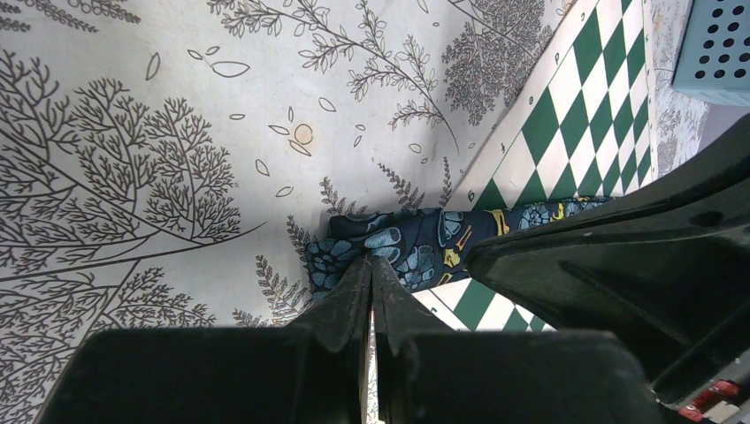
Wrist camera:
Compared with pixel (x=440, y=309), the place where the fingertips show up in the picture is higher.
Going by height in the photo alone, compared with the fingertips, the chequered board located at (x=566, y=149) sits higher.
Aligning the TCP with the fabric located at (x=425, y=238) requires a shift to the right.
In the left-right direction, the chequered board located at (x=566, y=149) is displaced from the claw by 0.14 meters to the right.
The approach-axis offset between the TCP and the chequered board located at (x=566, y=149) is 0.14 meters.
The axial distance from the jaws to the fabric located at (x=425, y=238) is 0.02 meters.
